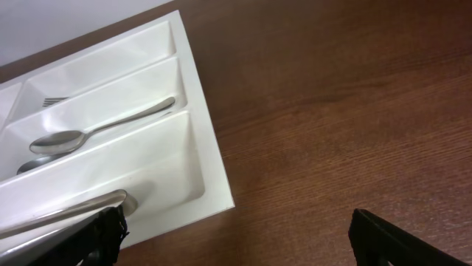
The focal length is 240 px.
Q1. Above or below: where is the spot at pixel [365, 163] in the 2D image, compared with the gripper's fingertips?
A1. above

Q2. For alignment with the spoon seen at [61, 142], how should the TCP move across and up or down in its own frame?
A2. 22.5 cm left and 6.9 cm down

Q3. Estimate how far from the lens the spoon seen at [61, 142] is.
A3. 30.7 cm

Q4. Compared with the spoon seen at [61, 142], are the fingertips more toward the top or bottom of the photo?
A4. bottom

